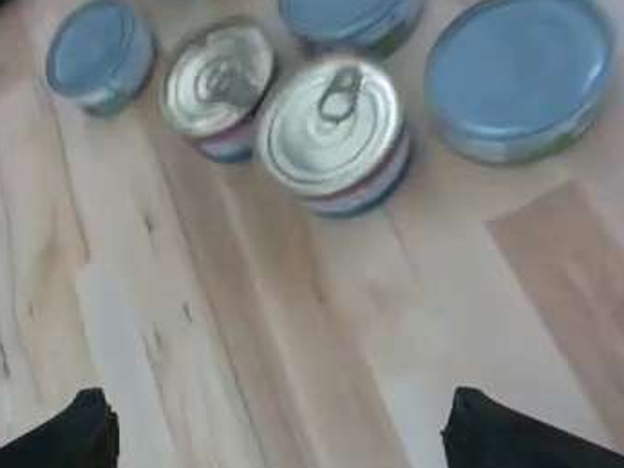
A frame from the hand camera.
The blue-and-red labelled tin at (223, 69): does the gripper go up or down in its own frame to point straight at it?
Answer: Up.
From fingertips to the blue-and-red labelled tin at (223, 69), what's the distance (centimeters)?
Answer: 31.5 cm.
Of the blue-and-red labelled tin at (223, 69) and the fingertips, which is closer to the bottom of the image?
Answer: The fingertips.
